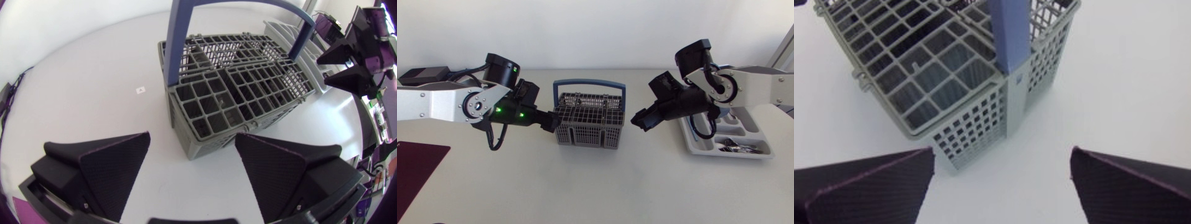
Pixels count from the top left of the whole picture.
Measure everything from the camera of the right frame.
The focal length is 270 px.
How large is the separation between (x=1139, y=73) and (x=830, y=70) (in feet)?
1.260

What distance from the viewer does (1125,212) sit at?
0.069 meters

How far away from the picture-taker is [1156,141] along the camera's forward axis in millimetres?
249

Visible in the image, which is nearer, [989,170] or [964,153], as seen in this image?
[964,153]

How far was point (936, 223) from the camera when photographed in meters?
0.231

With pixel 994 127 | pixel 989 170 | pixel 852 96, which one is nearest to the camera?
pixel 994 127

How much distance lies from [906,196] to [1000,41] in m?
0.089

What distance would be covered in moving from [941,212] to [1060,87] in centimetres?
17.3

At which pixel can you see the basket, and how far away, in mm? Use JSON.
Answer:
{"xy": [933, 38], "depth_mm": 167}

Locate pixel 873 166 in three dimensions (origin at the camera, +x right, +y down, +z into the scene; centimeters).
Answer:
(-3.3, 1.6, 7.1)

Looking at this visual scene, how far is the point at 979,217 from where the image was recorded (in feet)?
0.762

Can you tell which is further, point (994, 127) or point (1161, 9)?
point (1161, 9)

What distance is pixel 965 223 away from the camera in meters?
0.231

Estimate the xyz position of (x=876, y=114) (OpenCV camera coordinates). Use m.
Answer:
(-0.126, 0.005, 0.279)

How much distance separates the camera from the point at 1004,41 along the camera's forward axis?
5.33 inches

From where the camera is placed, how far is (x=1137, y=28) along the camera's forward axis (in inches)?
12.35

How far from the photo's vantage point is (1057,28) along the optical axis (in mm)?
181
